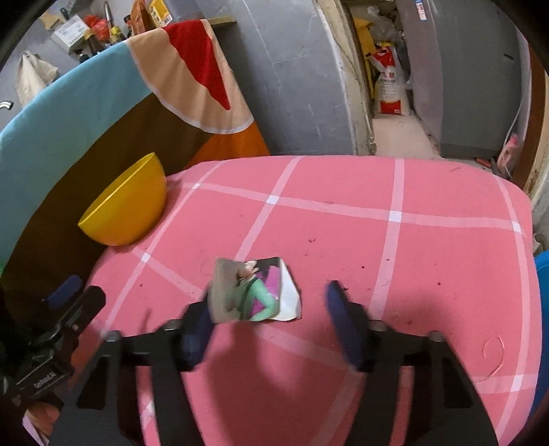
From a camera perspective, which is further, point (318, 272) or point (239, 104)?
point (239, 104)

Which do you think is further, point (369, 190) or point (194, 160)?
point (194, 160)

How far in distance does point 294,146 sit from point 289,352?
1.930ft

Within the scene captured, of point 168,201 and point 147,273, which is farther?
point 168,201

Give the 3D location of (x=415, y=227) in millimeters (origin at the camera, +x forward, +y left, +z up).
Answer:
(115, -94, 1)

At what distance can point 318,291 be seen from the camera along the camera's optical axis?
118mm

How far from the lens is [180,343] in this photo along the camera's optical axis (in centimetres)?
6.9

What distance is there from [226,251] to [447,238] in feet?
0.525

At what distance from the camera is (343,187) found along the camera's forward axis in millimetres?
160

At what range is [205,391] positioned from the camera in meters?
0.095

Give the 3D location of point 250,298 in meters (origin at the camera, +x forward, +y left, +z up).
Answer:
(0.115, 0.012, -0.040)

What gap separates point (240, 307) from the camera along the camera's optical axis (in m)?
0.112

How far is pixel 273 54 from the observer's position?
37.4 cm

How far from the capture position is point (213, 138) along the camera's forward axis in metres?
0.362

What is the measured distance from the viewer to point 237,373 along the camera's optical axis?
0.099 meters

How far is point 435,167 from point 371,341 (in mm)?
154

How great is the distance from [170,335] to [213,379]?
5.8 centimetres
